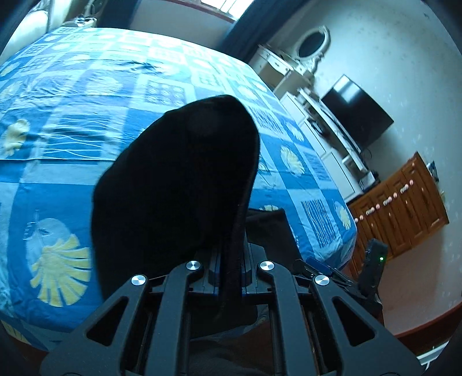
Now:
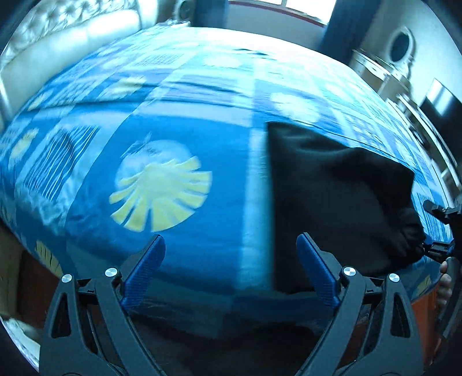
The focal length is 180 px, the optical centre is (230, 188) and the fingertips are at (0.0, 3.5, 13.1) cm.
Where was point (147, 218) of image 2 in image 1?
[61, 296]
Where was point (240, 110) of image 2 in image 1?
[107, 165]
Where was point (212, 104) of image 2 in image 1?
[82, 161]
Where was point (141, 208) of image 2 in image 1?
[54, 289]
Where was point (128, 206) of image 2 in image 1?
[45, 288]
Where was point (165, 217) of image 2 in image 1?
[71, 293]
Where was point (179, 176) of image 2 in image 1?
[67, 256]
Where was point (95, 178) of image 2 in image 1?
[14, 264]
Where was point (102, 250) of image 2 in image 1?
[44, 324]
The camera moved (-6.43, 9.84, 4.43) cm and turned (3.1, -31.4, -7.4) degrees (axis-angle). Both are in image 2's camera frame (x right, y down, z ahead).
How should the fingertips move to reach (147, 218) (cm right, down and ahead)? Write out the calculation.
Match in image 1: (61, 296)
Lens distortion: too large to triangulate
Estimated depth ≈ 17.6 cm
Right of the camera ≈ -8.9 cm
Down from the camera ≈ 3.3 cm
Offset = (right, down, depth) - fingertips = (-8.9, 3.3, 17.6) - (0.0, 3.5, 13.1) = (-8.9, -0.2, 4.5) cm
Between the fingers? no
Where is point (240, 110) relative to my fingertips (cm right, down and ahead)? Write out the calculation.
Match in image 1: (107, 165)
Lens distortion: significant, but it mostly cancels in the depth
Without the rotation = (107, 165) rotated by (-3.1, 31.4, 7.4) degrees = (223, 171)
Disparity in y = 171 - 110 = 61 px
Pixels from centre = 171 - 188 = -17 px
Depth = (focal length × move down - pixels from centre × move ahead) / disparity = (180 × 9.84 - (-17) × 4.43) / 61 = (1771.2 - (-75.31)) / 61 = 1846.51 / 61 = 30.3 cm
Right of the camera ≈ 1.8 cm
Down from the camera ≈ -14.0 cm
Offset = (right, down, depth) - fingertips = (1.8, -14.0, 30.3) - (0.0, 3.5, 13.1) = (1.8, -17.5, 17.2) cm
Between the fingers? no
